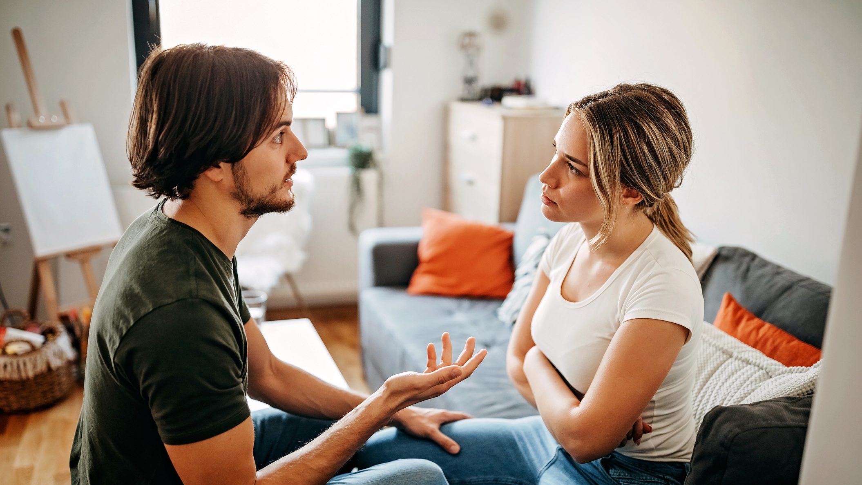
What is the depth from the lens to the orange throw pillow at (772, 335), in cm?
148.8
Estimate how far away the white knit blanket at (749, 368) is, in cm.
135.7
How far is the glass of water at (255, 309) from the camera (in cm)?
214.8
